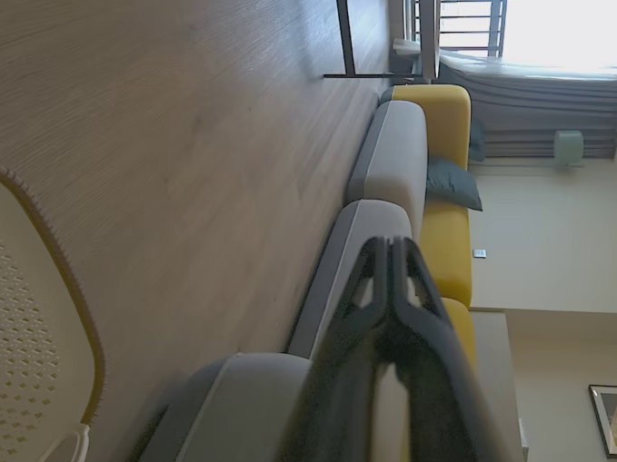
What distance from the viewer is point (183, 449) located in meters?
0.739

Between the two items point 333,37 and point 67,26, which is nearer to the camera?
point 67,26

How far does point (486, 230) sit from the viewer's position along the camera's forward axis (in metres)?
3.076

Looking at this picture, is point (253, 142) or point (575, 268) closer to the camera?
point (253, 142)

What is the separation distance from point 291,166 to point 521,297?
71.24 inches

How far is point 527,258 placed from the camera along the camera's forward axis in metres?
2.791

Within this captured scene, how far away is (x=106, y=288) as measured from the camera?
755 mm

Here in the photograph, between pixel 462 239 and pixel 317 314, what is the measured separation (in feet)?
4.639

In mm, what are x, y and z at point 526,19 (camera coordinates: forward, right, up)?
(3402, 1836, 1820)

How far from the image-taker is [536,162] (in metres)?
3.724

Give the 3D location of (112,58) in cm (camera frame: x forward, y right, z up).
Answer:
(73.7, -30.0, 26.9)

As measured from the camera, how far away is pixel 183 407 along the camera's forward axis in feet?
2.661

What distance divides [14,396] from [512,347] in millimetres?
2686

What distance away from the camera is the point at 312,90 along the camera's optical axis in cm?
164.4

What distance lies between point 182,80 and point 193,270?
0.378 metres

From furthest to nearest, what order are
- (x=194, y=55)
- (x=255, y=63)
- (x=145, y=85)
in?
(x=255, y=63), (x=194, y=55), (x=145, y=85)

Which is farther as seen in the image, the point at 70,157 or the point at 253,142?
the point at 253,142

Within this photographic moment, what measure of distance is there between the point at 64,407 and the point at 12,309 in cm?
11.1

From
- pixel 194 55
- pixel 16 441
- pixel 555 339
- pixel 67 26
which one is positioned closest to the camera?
pixel 16 441

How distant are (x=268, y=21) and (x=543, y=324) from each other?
228.2 cm

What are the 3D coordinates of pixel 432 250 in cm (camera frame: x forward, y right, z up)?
(244.3, 69.0, -11.0)

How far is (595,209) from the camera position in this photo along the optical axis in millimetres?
3085

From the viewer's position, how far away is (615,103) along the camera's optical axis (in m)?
3.283
